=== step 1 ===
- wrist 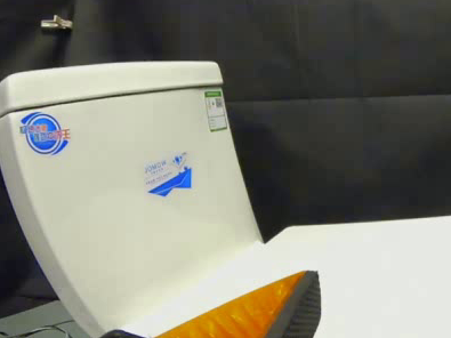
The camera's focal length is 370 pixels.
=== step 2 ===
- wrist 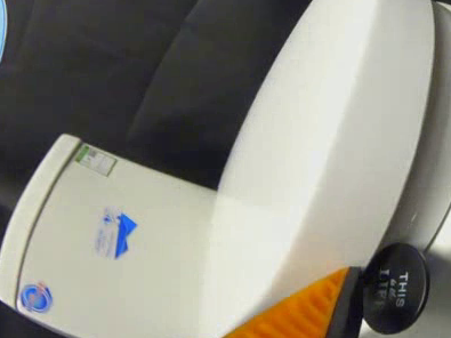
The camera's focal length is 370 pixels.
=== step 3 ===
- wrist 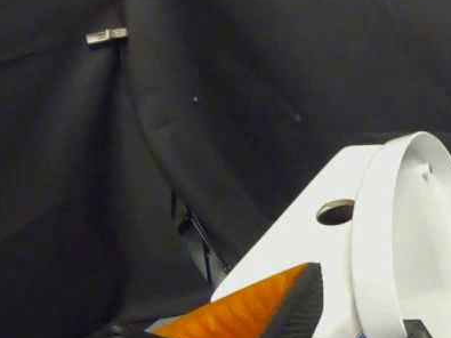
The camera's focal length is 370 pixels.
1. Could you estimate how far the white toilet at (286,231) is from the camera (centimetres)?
The white toilet at (286,231) sits about 38 centimetres away.
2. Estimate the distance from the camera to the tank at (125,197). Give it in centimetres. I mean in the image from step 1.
42 centimetres or so.
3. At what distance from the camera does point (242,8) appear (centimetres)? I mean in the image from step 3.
Maybe 75 centimetres.
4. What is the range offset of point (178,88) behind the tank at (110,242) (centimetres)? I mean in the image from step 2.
Something like 31 centimetres.
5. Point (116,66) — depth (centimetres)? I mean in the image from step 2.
Depth: 79 centimetres.
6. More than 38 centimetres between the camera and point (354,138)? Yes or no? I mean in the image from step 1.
yes
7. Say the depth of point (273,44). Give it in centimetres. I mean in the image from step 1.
About 78 centimetres from the camera.
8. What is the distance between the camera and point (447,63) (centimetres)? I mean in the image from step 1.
I'd say 59 centimetres.
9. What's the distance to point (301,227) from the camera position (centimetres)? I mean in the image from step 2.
It's roughly 16 centimetres from the lens.
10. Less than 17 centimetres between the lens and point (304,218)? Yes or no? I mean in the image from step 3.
no
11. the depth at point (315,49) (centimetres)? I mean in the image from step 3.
Somewhere near 71 centimetres.
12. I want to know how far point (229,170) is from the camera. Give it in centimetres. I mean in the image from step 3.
The depth is 102 centimetres.
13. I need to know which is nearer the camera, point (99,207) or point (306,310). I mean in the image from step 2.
Point (306,310) is nearer.
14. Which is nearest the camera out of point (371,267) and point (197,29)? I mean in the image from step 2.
That's point (371,267).
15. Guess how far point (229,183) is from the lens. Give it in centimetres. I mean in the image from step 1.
Maybe 56 centimetres.
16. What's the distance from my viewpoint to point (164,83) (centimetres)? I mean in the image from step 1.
Estimated at 49 centimetres.
